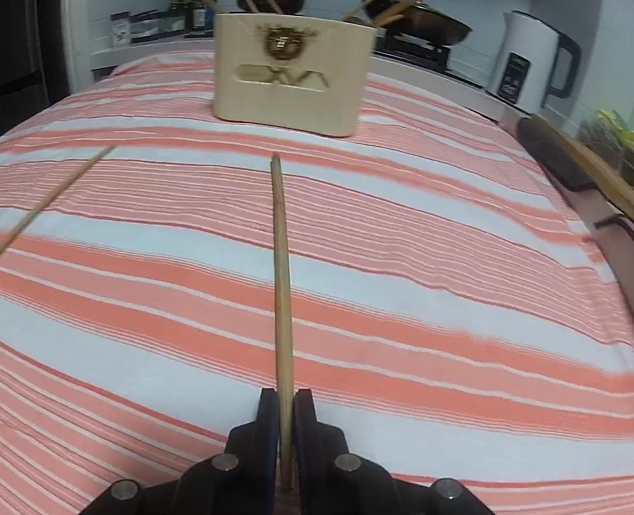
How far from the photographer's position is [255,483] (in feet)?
0.21

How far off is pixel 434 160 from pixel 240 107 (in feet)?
0.70

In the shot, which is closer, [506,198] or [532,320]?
[532,320]

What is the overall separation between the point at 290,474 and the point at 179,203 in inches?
7.04

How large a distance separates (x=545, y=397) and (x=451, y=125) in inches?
17.72

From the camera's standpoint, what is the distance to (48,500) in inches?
2.54

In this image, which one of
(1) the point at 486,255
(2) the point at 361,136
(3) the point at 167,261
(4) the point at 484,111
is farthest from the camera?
(4) the point at 484,111

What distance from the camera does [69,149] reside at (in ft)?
0.87

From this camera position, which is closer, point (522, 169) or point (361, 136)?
point (361, 136)

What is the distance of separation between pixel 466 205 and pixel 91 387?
296 mm

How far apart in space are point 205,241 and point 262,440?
0.414ft

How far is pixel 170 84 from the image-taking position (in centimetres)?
44.7

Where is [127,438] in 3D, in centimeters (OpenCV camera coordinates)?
(-7.2, 6.7, 9.5)

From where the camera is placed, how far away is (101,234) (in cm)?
17.6

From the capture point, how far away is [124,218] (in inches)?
7.45

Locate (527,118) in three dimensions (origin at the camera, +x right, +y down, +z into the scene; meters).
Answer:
(0.393, -0.274, 0.478)

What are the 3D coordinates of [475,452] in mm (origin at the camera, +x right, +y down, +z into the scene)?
(74, 82, 114)

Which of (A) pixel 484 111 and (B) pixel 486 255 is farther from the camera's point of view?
(A) pixel 484 111

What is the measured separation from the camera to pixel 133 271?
0.16 metres

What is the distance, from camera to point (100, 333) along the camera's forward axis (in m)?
0.12

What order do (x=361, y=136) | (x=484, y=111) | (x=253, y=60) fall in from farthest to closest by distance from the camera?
(x=484, y=111) → (x=361, y=136) → (x=253, y=60)

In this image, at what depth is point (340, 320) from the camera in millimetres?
156

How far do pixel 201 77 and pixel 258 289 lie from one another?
49.5 cm
